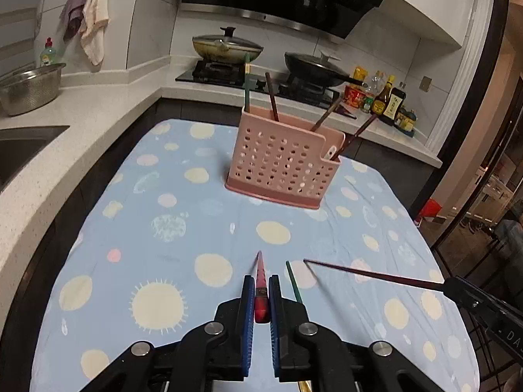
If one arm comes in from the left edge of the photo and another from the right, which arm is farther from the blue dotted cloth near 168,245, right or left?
Right.
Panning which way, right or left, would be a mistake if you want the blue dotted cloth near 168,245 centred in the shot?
Right.
